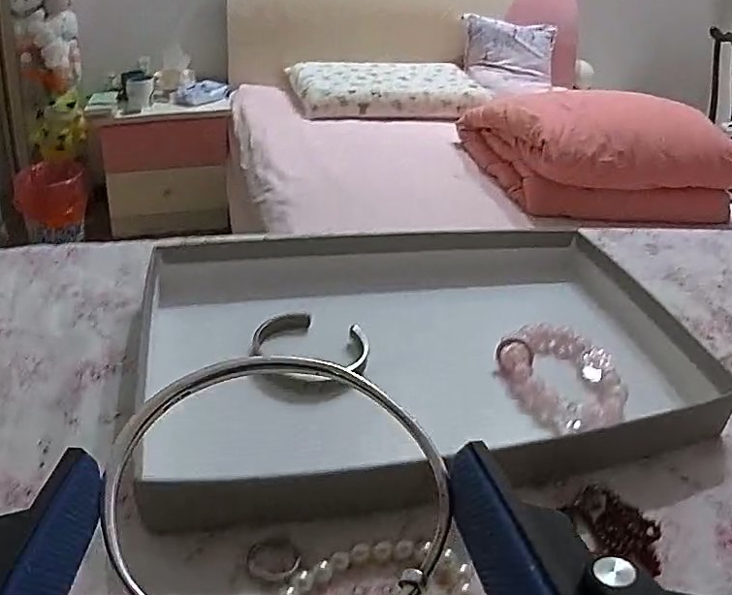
Measured from the camera, the spot at pixel <84, 25> is 189 cm away.
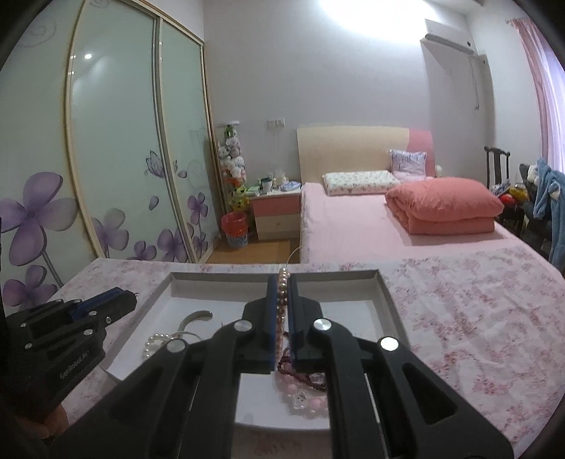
Measured from the camera, the spot at pixel <239, 315> is 28 cm away.
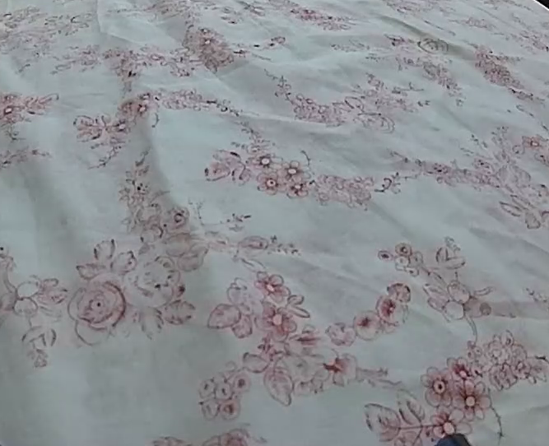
Measured from the camera, the spot at pixel <104, 276> is 14 cm away.
